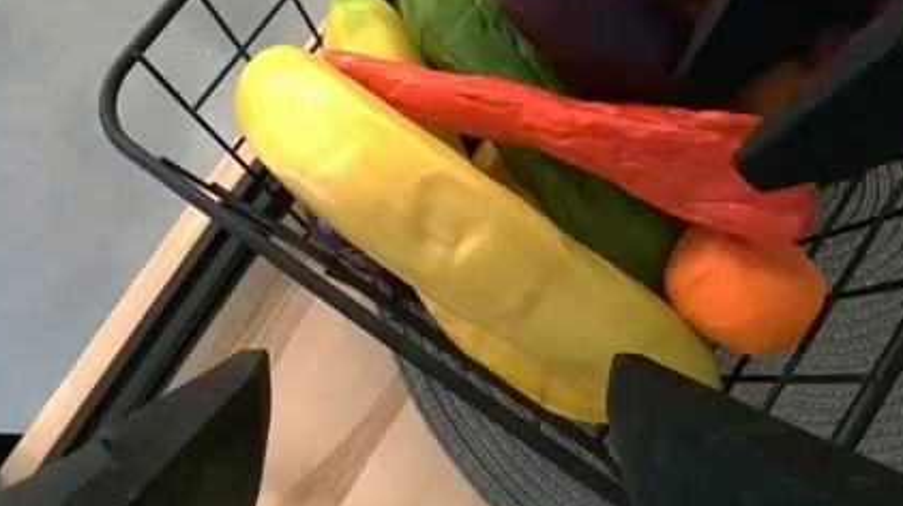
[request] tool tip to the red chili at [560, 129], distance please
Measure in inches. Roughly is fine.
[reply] About 4 inches.
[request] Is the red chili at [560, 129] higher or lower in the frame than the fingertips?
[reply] Higher.
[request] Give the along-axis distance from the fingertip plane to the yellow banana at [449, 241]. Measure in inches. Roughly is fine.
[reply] About 3 inches.
